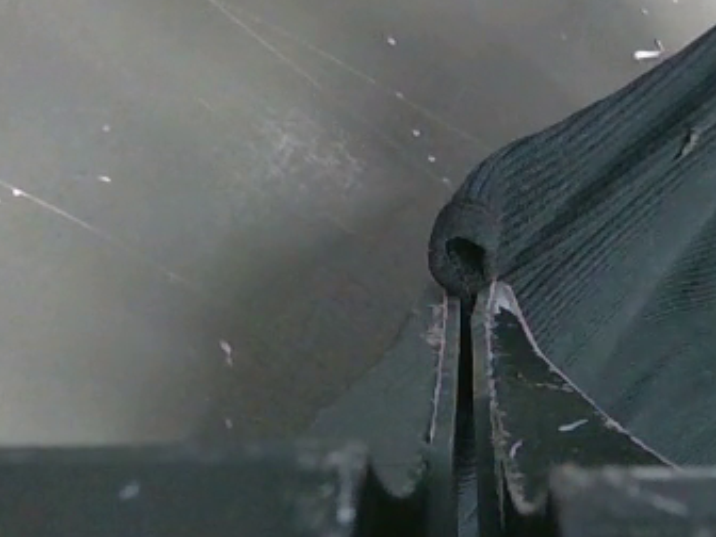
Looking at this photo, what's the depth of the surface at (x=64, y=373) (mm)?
221 millimetres, roughly.
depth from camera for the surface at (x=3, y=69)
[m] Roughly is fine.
Close to 0.22 metres.
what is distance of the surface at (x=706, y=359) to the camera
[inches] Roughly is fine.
About 10 inches.
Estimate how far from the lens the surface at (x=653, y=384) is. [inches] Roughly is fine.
It's about 10 inches away.
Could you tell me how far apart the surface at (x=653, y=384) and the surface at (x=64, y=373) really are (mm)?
Estimated: 163 millimetres.
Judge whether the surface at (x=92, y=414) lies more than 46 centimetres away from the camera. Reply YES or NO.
NO.
